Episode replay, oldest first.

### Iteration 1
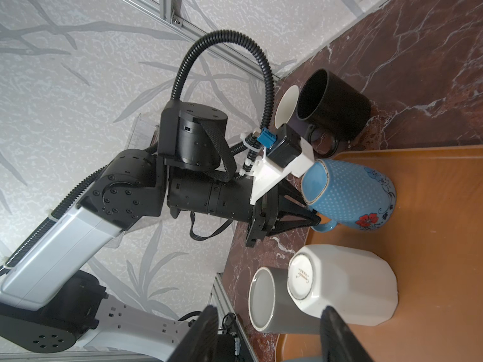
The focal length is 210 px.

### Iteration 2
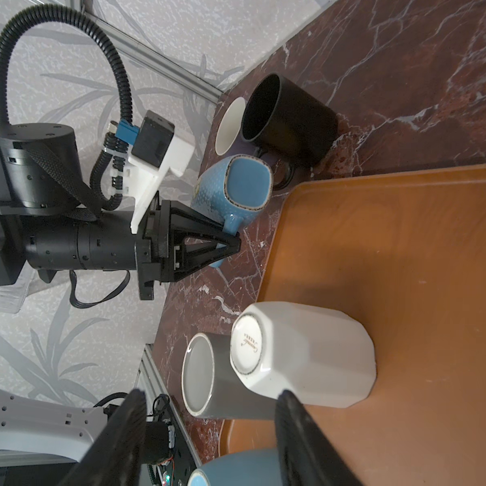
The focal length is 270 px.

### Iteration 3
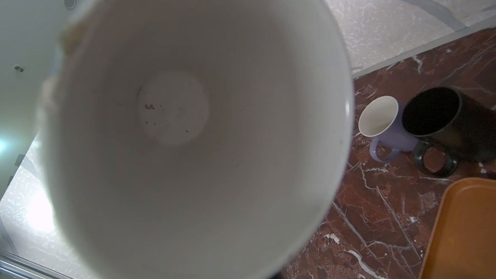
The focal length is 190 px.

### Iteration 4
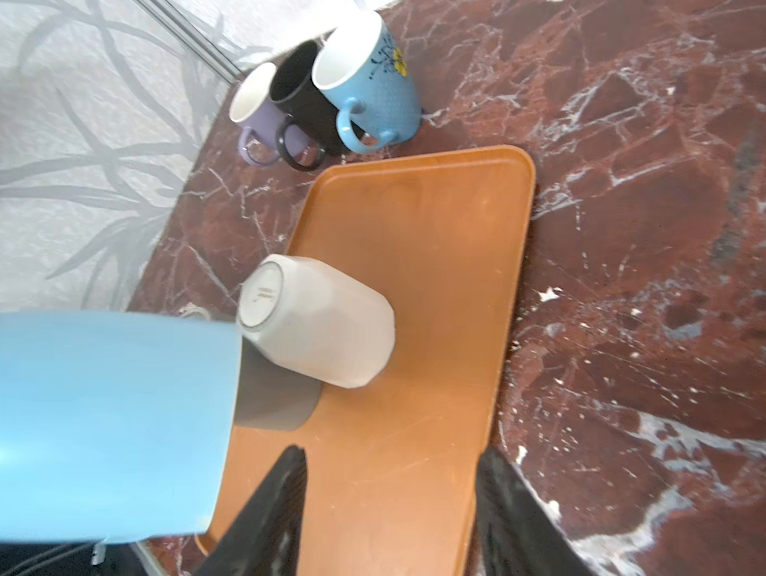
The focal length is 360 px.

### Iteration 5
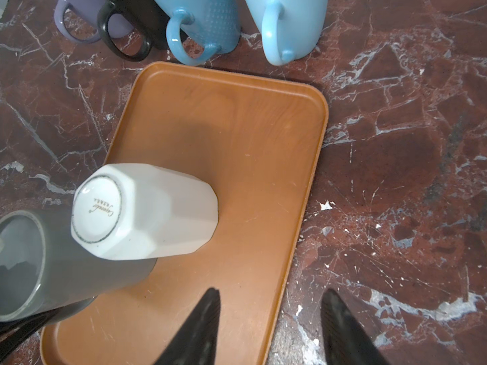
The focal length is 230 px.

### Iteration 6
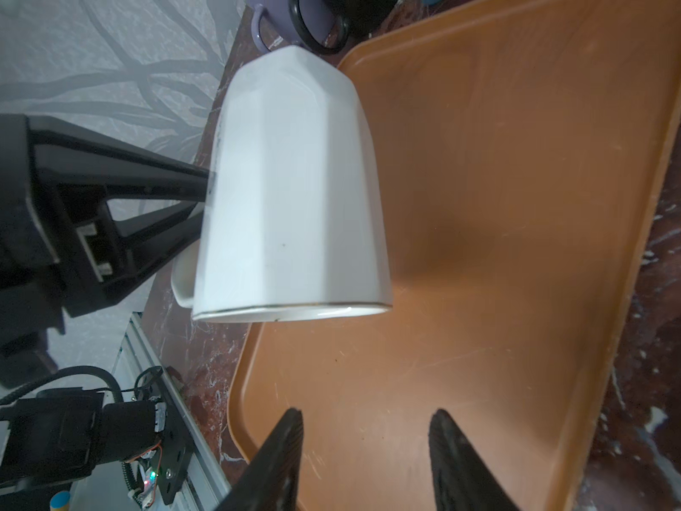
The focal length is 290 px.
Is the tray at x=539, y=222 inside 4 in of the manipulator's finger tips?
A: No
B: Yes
A: No
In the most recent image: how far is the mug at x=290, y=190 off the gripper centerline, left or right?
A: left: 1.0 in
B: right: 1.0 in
A: left: 1.0 in
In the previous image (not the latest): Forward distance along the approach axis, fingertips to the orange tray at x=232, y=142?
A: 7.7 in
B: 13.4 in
A: 7.7 in
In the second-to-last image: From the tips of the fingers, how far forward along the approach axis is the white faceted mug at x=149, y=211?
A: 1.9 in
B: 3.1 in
B: 3.1 in
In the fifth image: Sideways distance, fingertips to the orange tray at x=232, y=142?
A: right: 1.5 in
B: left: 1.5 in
B: left: 1.5 in
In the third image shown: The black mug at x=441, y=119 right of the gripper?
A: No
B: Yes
B: Yes
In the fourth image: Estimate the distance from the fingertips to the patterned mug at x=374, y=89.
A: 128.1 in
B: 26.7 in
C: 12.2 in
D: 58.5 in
C: 12.2 in
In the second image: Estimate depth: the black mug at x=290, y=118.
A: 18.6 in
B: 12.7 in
B: 12.7 in
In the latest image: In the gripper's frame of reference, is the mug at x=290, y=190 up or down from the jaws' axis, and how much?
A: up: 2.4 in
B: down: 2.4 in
A: up: 2.4 in
